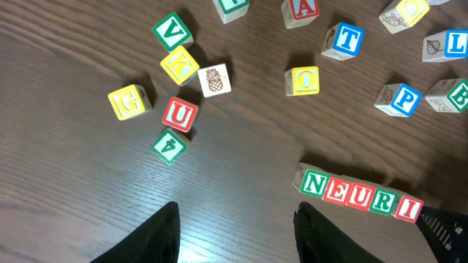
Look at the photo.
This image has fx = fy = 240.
To grab the yellow-faced cube at column 179, row 64, should the gripper head left or right in the camera's view?
Left

If the arm swaps the places of the yellow-faced cube at column 179, row 64 and the K-sided block at column 297, row 17, which way does the yellow-faced cube at column 179, row 64 travel in the image, left or right?
Right

